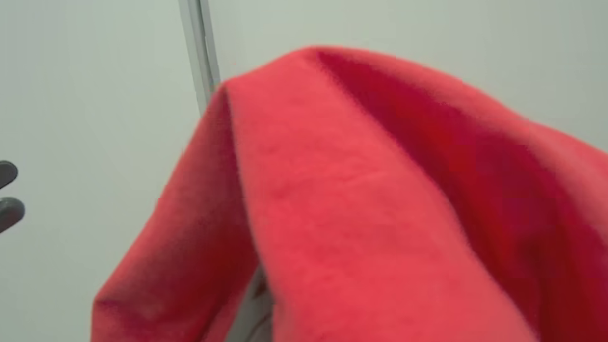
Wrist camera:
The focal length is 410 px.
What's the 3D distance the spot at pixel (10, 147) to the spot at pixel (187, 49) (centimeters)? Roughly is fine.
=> About 43 cm.
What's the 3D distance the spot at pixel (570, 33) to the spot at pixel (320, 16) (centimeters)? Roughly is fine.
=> About 43 cm.
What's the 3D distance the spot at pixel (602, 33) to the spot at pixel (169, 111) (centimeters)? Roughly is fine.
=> About 78 cm.
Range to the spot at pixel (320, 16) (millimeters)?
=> About 838 mm.
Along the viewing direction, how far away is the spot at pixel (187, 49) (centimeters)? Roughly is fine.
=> I'd estimate 91 cm.
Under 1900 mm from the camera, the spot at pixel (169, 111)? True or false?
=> true
